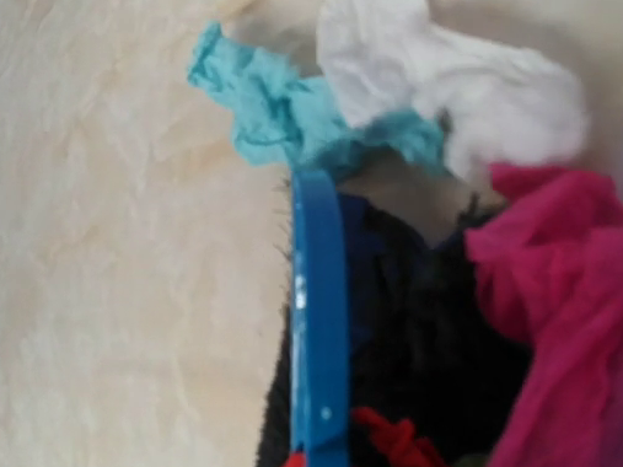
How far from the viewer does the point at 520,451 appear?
98mm

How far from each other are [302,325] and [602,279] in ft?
0.17

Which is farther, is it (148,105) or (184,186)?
(148,105)

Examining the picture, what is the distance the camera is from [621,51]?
4.81 inches

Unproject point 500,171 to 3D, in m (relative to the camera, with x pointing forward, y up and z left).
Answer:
(0.129, 0.013, -0.040)

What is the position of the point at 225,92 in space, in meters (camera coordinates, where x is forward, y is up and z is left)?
(0.191, 0.044, 0.027)

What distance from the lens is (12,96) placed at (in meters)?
0.37

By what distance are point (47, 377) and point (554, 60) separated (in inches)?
11.22

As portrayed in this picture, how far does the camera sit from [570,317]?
0.334 feet

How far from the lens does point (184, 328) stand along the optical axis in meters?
0.22

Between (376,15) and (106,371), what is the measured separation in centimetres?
18.9

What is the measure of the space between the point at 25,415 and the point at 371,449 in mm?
281

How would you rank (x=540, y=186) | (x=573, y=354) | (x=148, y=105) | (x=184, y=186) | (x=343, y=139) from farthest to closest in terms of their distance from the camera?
1. (x=148, y=105)
2. (x=184, y=186)
3. (x=343, y=139)
4. (x=540, y=186)
5. (x=573, y=354)

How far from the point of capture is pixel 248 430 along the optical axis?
198 mm

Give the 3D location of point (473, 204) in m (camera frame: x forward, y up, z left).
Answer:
(0.143, 0.007, -0.038)

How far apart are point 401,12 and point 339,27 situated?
0.072 feet

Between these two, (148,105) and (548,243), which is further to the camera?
(148,105)

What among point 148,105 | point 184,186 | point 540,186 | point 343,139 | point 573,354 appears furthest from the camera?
point 148,105

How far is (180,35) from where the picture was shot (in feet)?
0.78

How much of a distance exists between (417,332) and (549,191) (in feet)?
0.13

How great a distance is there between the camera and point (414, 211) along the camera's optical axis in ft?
0.52

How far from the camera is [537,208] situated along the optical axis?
0.11 meters

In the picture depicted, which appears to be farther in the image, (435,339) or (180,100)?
(180,100)
